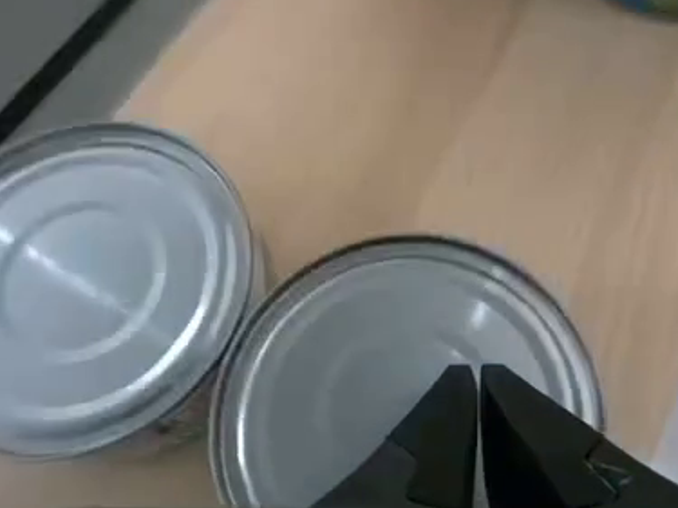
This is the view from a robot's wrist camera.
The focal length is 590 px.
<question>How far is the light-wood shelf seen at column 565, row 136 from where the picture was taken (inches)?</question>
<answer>6.8 inches</answer>
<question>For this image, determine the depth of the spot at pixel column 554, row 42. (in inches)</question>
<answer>7.3 inches</answer>
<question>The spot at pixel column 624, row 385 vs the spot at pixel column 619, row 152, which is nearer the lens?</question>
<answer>The spot at pixel column 624, row 385</answer>
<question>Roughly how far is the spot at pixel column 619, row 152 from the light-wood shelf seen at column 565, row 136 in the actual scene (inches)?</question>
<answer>0.7 inches</answer>
